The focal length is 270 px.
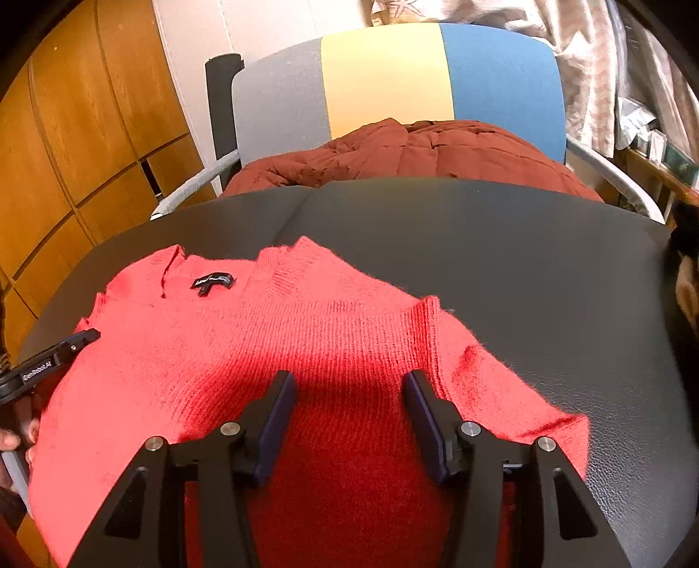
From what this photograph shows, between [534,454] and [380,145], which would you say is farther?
[380,145]

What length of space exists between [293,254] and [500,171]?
0.343 metres

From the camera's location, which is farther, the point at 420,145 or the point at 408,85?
the point at 408,85

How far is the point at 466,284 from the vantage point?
173 millimetres

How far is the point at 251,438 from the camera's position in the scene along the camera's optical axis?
75mm

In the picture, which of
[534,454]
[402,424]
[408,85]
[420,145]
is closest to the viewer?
[534,454]

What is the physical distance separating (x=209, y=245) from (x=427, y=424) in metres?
0.300

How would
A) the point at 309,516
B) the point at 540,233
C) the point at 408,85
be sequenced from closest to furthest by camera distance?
the point at 309,516
the point at 540,233
the point at 408,85

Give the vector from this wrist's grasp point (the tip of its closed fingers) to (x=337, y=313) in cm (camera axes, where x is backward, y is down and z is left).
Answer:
(-3.1, -3.2, 0.8)

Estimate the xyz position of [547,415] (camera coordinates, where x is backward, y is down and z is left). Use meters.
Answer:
(-0.098, 0.054, -0.098)

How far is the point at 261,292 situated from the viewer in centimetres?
18.8

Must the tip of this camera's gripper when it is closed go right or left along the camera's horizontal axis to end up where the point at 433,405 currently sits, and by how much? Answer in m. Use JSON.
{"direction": "right", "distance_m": 0.031}

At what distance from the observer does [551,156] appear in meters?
0.543

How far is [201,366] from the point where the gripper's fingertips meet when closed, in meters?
0.092

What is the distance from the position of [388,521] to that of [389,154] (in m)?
0.503

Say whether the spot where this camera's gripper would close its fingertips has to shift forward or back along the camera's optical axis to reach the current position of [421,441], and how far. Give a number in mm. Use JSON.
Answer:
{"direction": "back", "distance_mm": 37}

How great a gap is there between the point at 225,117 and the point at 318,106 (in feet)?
1.526

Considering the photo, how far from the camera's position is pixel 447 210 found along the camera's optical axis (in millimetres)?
240

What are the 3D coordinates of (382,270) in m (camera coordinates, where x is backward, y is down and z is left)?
(-0.197, -0.026, -0.025)

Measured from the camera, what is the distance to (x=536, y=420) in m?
0.097

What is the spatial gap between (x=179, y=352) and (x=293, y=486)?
117mm

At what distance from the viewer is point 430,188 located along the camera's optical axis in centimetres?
27.8

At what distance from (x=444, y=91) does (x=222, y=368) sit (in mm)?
836

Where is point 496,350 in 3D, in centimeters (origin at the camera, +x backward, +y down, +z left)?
(-13.6, 2.5, -8.4)

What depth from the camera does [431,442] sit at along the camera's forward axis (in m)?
0.081

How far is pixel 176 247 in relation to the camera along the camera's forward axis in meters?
0.256

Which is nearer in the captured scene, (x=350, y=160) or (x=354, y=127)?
(x=350, y=160)
